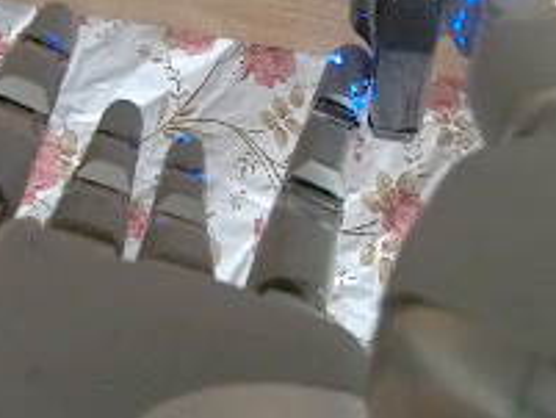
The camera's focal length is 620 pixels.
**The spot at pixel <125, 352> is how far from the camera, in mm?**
66

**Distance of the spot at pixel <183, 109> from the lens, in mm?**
607

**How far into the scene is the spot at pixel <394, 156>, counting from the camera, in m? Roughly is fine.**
0.66

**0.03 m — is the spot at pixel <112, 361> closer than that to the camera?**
No

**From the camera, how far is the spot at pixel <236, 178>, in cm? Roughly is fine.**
60

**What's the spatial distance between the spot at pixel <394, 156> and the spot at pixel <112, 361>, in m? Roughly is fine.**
0.62

